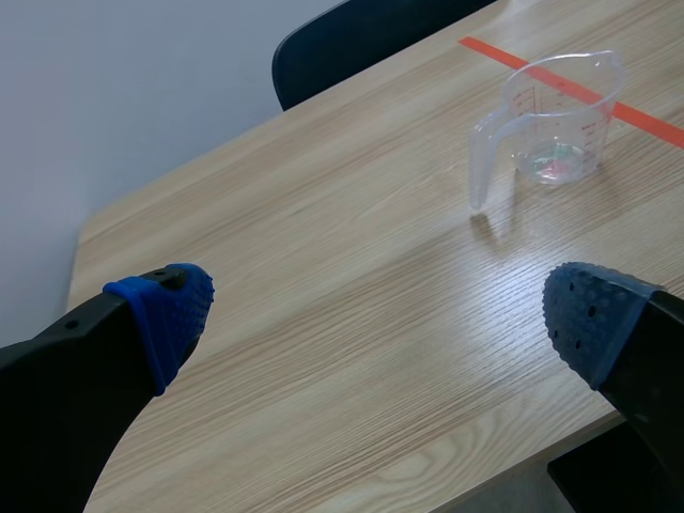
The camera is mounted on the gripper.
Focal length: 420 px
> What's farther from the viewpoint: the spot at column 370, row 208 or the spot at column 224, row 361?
the spot at column 370, row 208
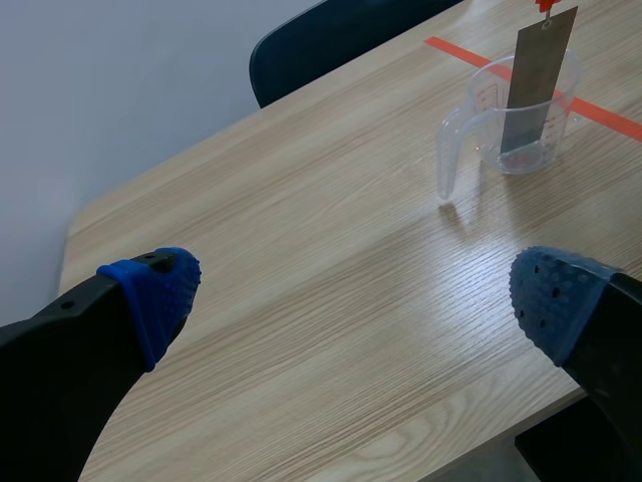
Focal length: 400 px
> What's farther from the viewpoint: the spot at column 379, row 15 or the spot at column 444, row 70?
the spot at column 379, row 15
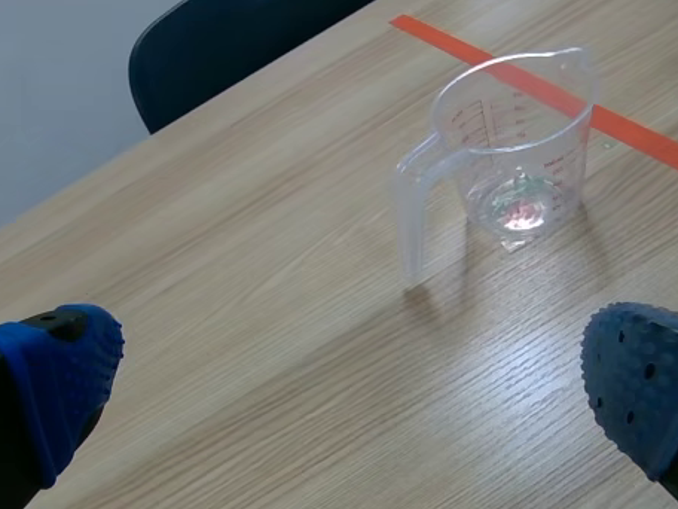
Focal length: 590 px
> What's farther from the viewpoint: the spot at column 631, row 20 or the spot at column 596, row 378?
the spot at column 631, row 20
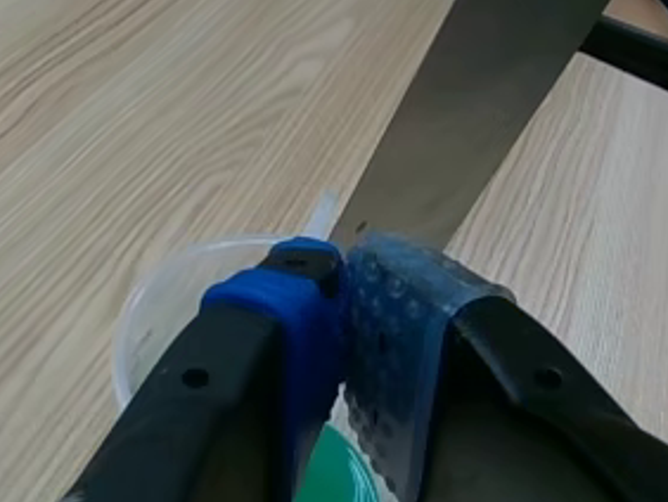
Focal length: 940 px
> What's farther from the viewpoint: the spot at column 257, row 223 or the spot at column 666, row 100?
the spot at column 666, row 100
